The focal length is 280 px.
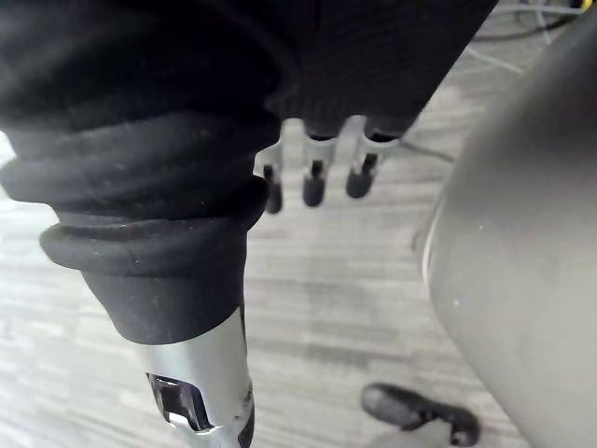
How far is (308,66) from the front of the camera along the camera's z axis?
6.8cm

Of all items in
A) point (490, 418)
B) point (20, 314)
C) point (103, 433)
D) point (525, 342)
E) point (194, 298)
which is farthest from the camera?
point (20, 314)

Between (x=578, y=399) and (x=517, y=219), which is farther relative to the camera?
(x=517, y=219)

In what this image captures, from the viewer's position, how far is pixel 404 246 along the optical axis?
57.2cm

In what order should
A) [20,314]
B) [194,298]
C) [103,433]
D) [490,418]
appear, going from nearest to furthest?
[194,298] < [490,418] < [103,433] < [20,314]

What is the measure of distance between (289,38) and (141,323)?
64 mm

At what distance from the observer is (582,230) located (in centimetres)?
9.0

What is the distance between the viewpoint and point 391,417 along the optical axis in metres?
0.523

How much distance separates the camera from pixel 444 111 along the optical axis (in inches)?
23.27

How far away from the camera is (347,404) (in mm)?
551

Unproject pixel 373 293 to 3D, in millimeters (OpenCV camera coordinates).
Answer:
(164, 115, 569)

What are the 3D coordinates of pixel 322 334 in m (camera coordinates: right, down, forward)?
(0.064, 0.203, 0.587)

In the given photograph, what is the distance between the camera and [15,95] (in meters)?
0.038

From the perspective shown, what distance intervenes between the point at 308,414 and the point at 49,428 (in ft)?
2.630

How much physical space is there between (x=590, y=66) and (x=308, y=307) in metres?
0.555

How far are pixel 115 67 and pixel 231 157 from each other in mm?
22

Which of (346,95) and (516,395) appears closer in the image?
(346,95)

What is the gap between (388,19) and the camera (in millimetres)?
60

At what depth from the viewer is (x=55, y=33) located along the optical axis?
0.111 ft

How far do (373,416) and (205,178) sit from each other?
2.024 feet

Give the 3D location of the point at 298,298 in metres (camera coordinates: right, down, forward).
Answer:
(0.015, 0.135, 0.618)

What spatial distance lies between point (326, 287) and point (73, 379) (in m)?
0.787

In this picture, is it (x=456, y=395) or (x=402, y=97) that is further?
(x=456, y=395)
